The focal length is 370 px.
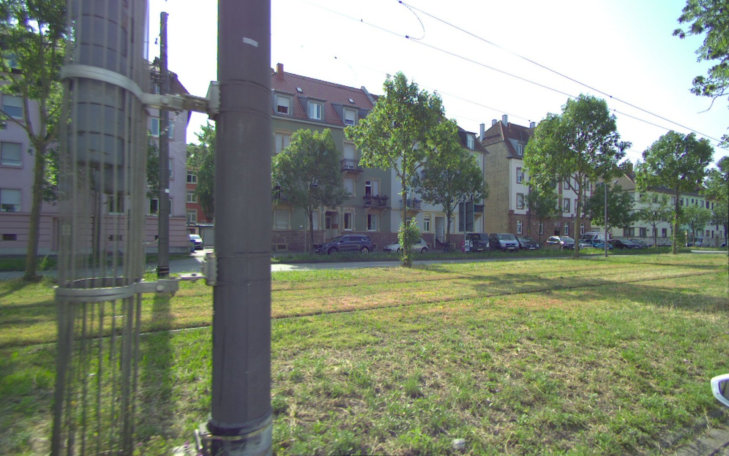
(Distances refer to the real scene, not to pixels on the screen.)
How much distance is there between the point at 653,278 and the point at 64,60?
44.8 feet

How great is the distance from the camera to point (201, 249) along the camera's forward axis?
6.72 ft

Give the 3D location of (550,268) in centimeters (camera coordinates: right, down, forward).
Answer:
(686, 136, 1399)

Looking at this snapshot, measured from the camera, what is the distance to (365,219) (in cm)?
3976

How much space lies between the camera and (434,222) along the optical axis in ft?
152

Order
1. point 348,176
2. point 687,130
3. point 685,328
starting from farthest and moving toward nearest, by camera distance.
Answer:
point 348,176
point 687,130
point 685,328

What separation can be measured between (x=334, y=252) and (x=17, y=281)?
686 inches

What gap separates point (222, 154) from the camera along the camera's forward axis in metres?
1.96

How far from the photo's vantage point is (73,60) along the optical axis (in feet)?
5.05

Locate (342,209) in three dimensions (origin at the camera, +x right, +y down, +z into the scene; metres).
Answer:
(-2.52, -2.04, 38.49)

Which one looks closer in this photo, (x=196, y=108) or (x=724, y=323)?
(x=196, y=108)

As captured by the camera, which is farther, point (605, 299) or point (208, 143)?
point (605, 299)

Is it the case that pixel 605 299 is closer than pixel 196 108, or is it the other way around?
pixel 196 108

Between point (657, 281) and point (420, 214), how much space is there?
33358 mm

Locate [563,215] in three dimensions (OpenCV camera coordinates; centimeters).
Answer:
(3014, -221, 5742)

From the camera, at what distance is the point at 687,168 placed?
27.7 metres

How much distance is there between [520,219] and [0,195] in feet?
176

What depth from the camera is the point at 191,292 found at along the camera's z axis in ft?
26.5

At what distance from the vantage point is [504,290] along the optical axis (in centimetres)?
851

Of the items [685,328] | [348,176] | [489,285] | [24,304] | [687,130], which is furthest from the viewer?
[348,176]

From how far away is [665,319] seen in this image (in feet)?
19.0

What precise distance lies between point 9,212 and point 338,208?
976 inches

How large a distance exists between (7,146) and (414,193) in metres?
34.6
